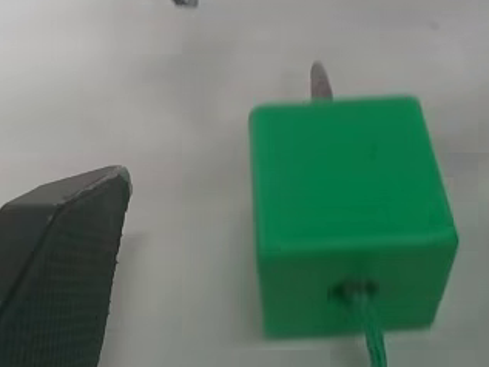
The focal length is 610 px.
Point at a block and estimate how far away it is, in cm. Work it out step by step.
Position in the image: (350, 204)
Endpoints: (255, 223), (449, 208)
Size in pixels = √((449 − 255)² + (223 − 208)²) = 195 px
Actual size ≈ 2.8 cm
Distance from the camera = focal length × actual size / size in pixels = 610 × 2.8 / 195 = 8.8 cm
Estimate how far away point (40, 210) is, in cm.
7.2
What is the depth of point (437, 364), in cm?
9.7
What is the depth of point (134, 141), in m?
0.133
